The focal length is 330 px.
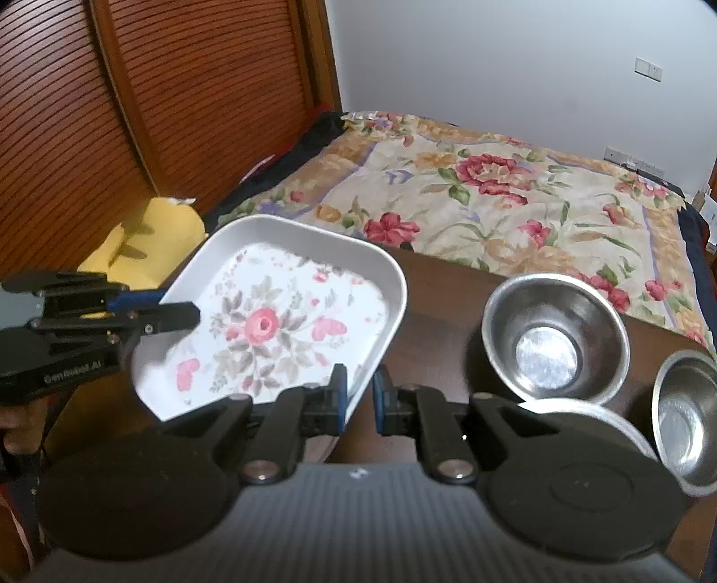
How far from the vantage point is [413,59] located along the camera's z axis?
1550 millimetres

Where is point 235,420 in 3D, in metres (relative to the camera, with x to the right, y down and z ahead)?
(-0.031, 0.031, 0.074)

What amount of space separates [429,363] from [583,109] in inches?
72.41

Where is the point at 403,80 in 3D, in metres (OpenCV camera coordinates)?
(0.257, -1.278, 1.684)

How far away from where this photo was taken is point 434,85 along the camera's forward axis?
1623 millimetres

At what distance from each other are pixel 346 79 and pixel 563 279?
2.129m

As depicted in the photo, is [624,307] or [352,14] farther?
[352,14]

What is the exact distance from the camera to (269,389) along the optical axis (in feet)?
0.515

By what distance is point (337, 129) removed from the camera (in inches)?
42.56

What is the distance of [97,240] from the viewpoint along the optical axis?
60.9 centimetres

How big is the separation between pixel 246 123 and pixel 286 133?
0.650 feet

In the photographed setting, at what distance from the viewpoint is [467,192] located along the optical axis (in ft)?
2.783

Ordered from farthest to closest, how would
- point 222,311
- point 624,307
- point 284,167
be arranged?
point 284,167 → point 624,307 → point 222,311

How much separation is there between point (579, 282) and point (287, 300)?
237mm

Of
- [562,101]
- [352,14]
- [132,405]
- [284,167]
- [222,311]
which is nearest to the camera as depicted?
[222,311]

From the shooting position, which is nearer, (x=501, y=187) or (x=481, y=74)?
(x=501, y=187)

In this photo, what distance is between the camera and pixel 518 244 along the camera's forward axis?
0.710 metres

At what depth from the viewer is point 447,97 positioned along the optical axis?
1642mm

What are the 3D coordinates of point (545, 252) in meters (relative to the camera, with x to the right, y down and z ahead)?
(0.431, -0.097, 0.690)

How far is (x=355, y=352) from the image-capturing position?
0.155 metres

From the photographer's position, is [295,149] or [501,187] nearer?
[501,187]

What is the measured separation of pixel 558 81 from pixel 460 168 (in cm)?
106.5

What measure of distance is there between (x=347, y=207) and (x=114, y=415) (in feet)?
2.377
